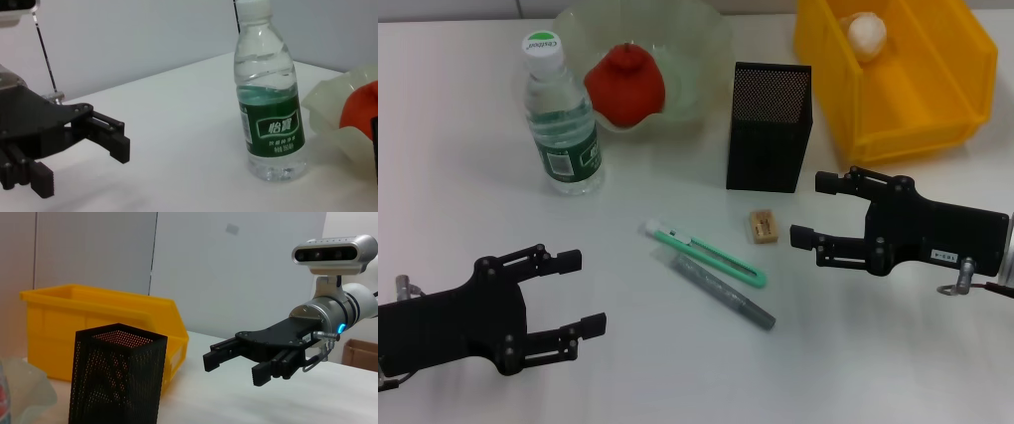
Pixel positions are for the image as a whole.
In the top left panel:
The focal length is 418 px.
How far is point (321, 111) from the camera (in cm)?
44.9
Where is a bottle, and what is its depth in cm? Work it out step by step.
Position in the image: (270, 115)
Edges: (237, 93), (297, 84)
Size in the image = √((297 − 237)² + (93 − 84)²) = 61 px
Physical size ≈ 5.8 cm
Depth = focal length × physical size ÷ size in the image = 418 × 5.8 ÷ 61 = 39.7 cm
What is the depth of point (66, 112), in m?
0.349
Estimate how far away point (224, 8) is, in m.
0.923
